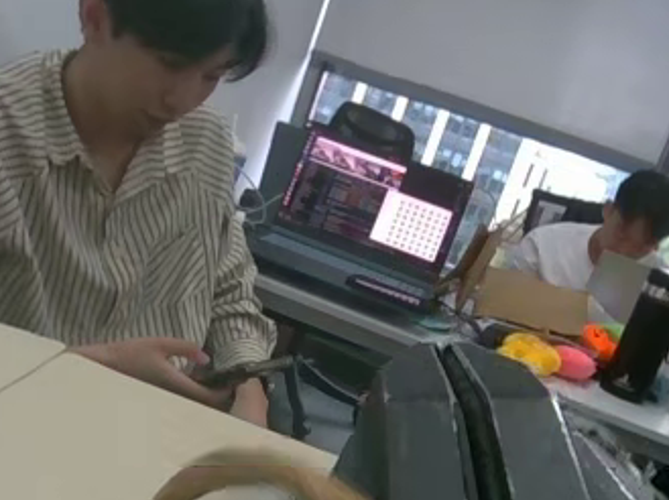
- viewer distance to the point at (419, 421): 7.4 cm
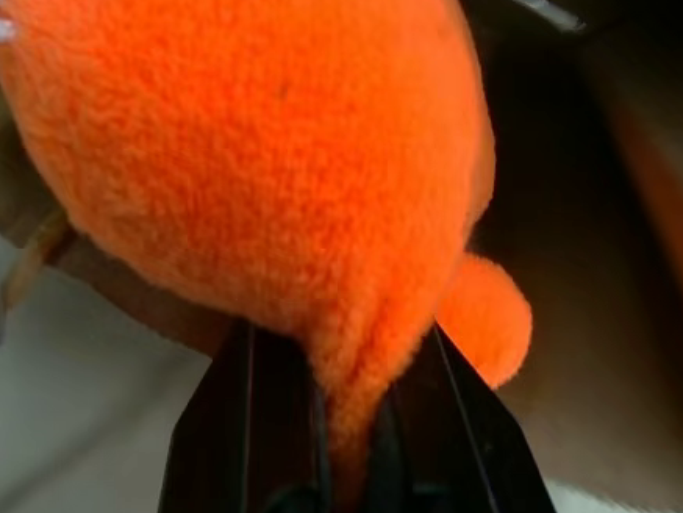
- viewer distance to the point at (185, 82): 5.9 cm
